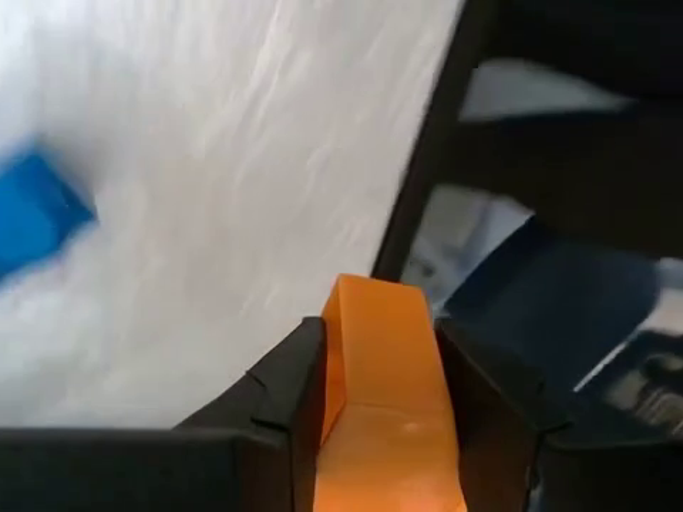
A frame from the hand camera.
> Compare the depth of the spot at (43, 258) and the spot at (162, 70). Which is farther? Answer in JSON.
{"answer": "spot at (162, 70)"}
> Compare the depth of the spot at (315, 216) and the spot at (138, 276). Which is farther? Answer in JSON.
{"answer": "spot at (315, 216)"}
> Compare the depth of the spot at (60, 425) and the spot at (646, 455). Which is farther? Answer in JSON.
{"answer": "spot at (60, 425)"}
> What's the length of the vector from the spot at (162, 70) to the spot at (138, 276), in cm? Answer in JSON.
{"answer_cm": 8.9}
